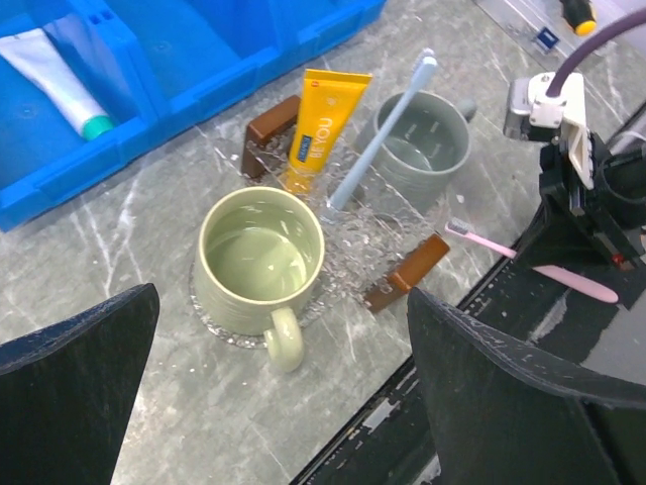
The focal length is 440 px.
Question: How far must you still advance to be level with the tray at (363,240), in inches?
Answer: ~7.2 inches

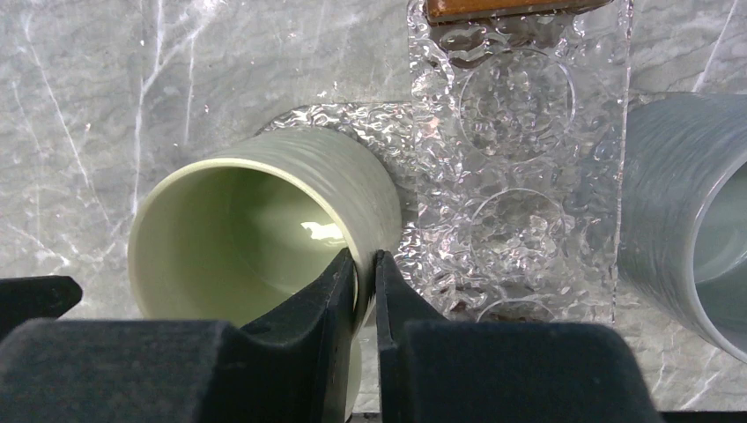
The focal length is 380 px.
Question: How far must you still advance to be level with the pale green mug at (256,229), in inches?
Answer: ~1.4 inches

